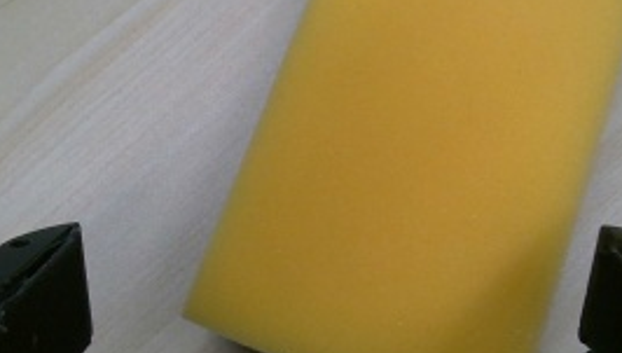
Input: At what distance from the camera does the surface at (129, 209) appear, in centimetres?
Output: The depth is 14.5 cm.
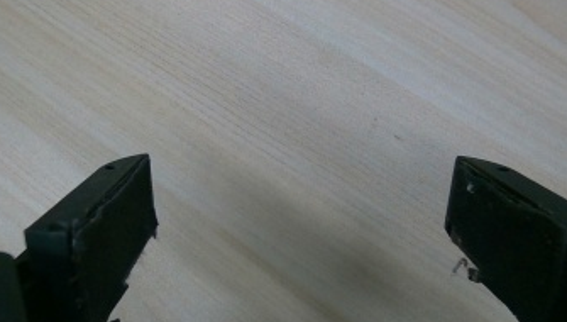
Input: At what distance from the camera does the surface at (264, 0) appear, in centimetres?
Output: The depth is 14.7 cm.
